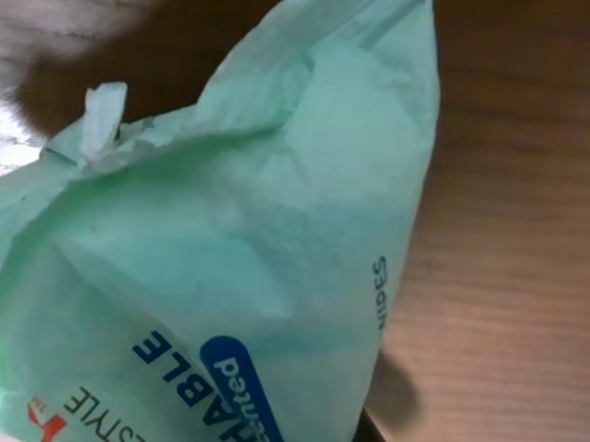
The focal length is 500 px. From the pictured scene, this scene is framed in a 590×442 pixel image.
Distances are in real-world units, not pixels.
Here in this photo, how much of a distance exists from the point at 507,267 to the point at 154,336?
74 mm

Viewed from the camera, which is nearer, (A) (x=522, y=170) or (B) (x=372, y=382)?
(A) (x=522, y=170)

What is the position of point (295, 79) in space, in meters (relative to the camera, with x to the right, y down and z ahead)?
(0.000, -0.019, 0.066)

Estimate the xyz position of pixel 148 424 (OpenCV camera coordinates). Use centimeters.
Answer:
(-1.8, 2.5, 5.8)

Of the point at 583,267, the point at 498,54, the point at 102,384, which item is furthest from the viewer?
the point at 583,267

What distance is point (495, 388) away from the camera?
0.12m

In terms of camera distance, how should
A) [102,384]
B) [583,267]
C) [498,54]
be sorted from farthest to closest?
[583,267] > [498,54] > [102,384]

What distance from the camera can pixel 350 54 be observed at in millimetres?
69

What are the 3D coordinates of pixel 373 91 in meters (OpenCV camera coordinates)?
(0.010, -0.018, 0.070)

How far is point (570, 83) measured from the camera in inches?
3.30

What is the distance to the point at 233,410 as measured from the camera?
0.06m

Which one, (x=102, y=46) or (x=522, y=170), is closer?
(x=102, y=46)

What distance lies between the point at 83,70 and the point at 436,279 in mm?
75

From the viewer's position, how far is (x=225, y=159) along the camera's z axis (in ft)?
0.21

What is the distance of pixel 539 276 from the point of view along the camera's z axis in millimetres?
105

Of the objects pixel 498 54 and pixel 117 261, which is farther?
pixel 498 54

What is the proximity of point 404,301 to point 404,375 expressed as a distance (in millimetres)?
23

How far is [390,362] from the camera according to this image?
0.377 feet

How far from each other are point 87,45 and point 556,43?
0.07 m

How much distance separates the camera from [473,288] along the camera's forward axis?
105 mm

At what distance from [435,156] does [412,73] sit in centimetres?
2.0

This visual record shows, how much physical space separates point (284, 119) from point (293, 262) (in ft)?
0.06

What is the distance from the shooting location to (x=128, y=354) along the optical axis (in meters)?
0.06
